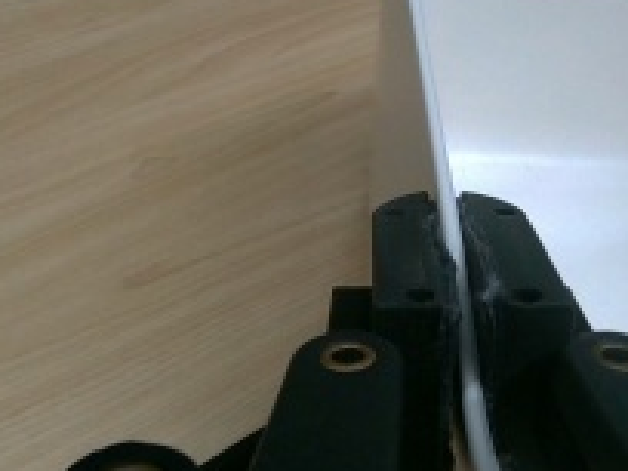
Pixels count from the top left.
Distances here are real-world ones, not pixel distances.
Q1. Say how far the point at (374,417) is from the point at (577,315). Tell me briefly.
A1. Estimated: 3.0 cm.

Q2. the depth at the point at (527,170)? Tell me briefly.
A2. Roughly 28.9 cm.

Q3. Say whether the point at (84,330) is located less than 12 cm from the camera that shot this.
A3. nope

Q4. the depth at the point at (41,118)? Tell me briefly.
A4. 33.5 cm.

